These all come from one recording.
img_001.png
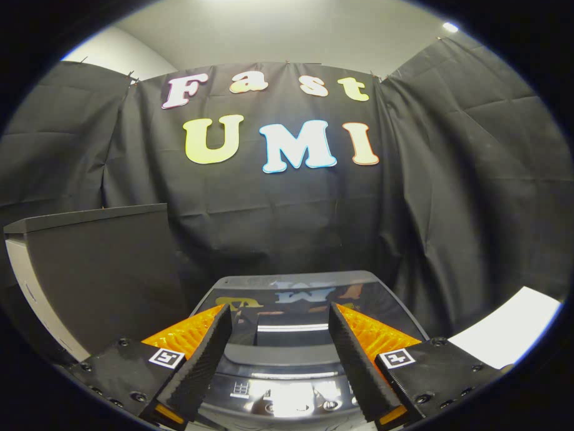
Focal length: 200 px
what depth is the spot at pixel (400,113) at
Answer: 94.5cm
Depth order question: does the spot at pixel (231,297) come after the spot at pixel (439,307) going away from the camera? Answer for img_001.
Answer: Nope
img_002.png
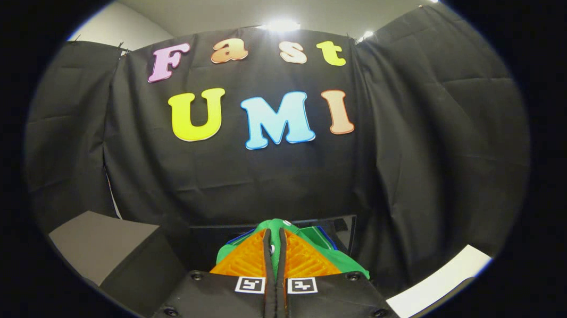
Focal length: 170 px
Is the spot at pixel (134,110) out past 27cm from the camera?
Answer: Yep
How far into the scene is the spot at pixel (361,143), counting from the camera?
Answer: 94.1cm
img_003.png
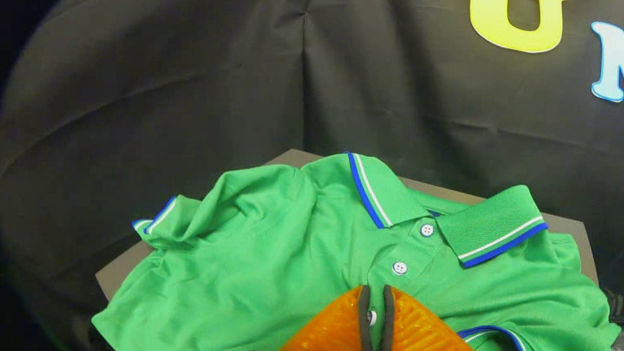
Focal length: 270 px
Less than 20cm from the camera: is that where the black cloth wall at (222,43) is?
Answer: Nope
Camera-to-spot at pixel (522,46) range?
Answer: 46.6cm
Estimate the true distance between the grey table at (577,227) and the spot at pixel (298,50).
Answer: 78.1cm
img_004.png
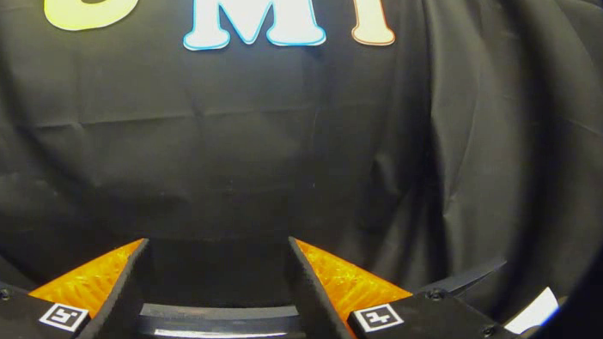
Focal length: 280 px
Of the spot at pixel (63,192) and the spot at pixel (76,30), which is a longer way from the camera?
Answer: The spot at pixel (63,192)
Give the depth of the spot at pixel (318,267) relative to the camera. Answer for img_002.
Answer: 8.0cm
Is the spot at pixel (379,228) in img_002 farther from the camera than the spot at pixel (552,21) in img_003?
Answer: Yep
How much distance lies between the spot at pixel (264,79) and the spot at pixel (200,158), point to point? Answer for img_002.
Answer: 58.9cm
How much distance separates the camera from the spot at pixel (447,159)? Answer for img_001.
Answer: 70.0cm
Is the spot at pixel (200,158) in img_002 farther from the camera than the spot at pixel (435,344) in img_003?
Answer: Yep
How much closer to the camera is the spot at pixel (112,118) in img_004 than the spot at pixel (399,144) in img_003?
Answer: 23.5cm
